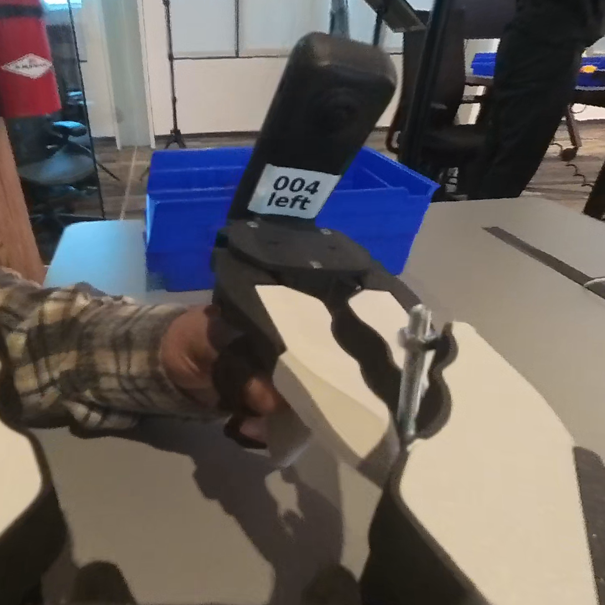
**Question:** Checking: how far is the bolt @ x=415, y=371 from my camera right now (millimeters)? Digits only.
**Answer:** 140

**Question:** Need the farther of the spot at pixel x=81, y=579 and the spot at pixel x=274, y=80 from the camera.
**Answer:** spot at pixel x=274, y=80

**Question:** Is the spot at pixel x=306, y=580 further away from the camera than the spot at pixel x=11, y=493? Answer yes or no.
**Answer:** Yes.

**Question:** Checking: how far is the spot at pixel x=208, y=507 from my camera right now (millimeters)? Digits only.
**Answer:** 249

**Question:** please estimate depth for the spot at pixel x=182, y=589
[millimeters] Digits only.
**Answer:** 206

